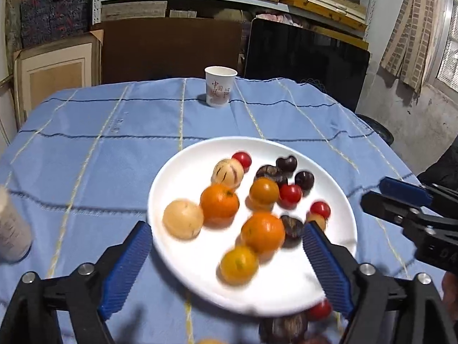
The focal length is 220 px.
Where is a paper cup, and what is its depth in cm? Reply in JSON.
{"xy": [220, 78], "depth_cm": 45.4}
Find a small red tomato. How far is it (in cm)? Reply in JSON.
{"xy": [320, 207], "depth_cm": 26.5}
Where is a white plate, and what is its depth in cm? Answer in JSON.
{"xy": [284, 286], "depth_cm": 20.5}
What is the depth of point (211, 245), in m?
0.234
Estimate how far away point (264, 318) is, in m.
0.171
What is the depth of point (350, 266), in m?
0.074
